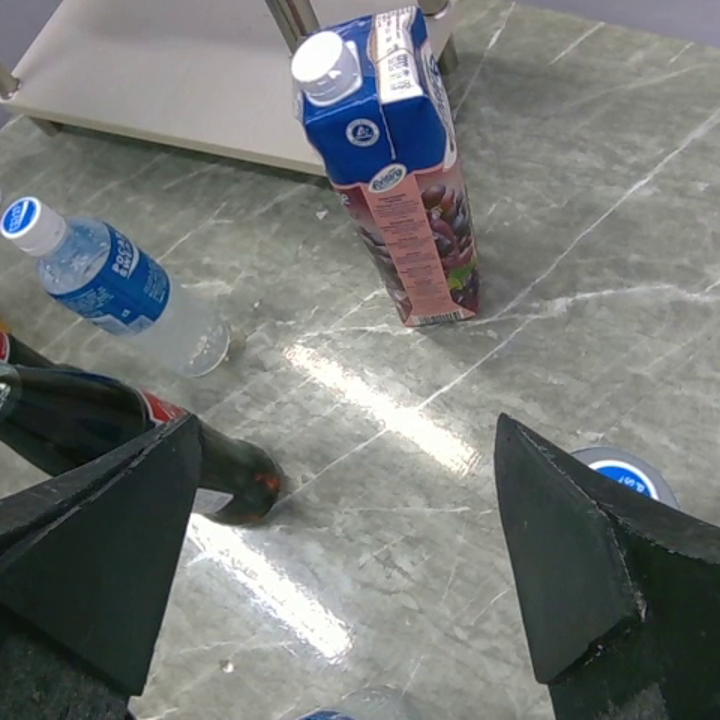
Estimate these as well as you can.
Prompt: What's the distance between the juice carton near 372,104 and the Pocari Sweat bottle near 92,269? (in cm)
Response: 21.8 cm.

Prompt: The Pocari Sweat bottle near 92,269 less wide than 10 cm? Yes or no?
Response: Yes.

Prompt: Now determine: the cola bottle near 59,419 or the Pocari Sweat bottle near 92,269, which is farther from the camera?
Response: The Pocari Sweat bottle.

